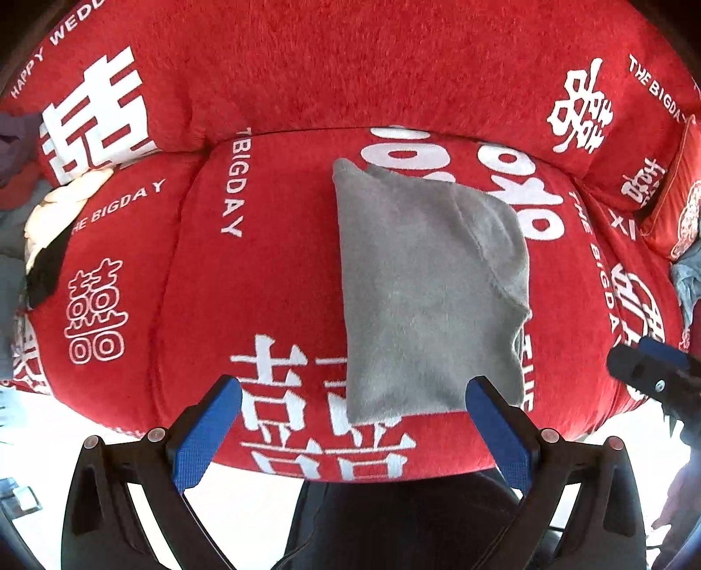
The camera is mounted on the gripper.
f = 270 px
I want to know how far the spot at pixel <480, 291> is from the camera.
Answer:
roughly 262 millimeters
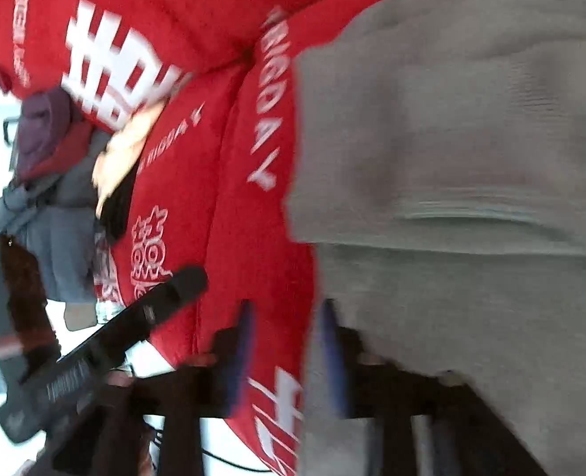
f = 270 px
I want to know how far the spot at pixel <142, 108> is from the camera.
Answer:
roughly 427 millimeters
